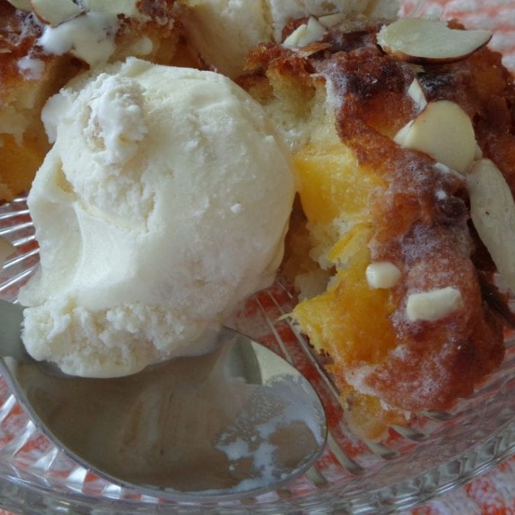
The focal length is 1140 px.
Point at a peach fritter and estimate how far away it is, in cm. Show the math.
Pixel: (394, 213)
Opposite edges: (367, 20), (421, 410)
Apparent size = √((421 − 367)² + (410 − 20)²) = 394 px
Physical size ≈ 6.0 cm
Depth = focal length × physical size / apparent size = 1140 × 6.0 / 394 = 17.4 cm
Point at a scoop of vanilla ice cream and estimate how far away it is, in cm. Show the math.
Pixel: (152, 217)
Opposite edges: (81, 373), (212, 74)
Apparent size = √((212 − 81)² + (373 − 74)²) = 326 px
Physical size ≈ 5.0 cm
Depth = focal length × physical size / apparent size = 1140 × 5.0 / 326 = 17.5 cm
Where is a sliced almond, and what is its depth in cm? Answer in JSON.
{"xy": [502, 230], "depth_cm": 17.3}
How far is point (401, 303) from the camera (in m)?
0.17
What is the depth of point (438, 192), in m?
0.17
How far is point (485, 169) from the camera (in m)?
0.17
